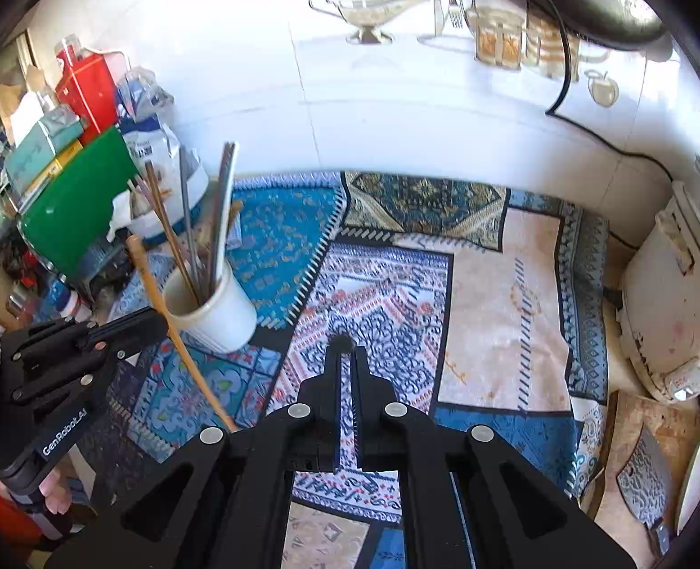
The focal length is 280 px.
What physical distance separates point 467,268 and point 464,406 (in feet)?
0.579

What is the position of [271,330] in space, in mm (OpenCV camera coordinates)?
(-95, 56, 326)

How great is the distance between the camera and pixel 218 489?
51 mm

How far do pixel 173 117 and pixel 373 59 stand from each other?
1.245ft

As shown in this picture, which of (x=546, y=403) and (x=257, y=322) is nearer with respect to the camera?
(x=546, y=403)

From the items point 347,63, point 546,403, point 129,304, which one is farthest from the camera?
point 129,304

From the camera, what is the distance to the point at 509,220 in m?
0.352

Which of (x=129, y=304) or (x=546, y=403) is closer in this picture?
(x=546, y=403)

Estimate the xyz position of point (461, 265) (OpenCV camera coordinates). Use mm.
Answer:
(147, -25, 345)

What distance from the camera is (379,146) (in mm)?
349

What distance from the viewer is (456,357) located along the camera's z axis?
0.915ft

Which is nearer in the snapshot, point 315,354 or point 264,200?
point 315,354

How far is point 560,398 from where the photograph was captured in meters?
0.226

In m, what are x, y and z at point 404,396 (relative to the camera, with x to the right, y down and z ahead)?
(0.056, 0.114, 0.265)

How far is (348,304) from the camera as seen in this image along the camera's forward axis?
33.2cm

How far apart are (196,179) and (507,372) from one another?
0.529m

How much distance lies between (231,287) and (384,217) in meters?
0.250

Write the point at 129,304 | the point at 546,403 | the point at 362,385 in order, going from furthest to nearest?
the point at 129,304
the point at 546,403
the point at 362,385

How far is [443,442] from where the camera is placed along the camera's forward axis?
0.221 ft

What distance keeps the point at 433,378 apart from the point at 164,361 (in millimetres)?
347

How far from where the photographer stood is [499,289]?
31.7 cm

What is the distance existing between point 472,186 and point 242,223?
1.222ft

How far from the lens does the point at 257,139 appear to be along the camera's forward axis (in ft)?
1.278
